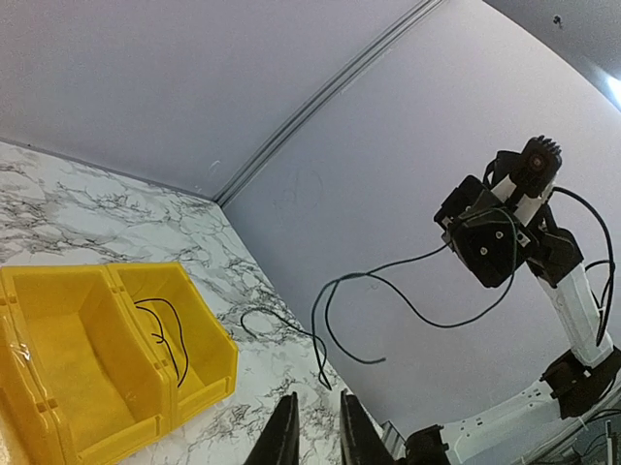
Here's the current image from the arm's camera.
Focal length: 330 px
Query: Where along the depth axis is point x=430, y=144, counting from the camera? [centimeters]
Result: around 70.2 centimeters
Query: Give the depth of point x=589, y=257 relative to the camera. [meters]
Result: around 0.539 meters
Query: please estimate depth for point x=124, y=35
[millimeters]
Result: around 387 millimeters
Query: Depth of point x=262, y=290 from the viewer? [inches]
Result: around 27.6 inches
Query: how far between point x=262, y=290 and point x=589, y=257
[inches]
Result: around 28.8 inches
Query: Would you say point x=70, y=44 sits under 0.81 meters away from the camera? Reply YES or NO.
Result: YES
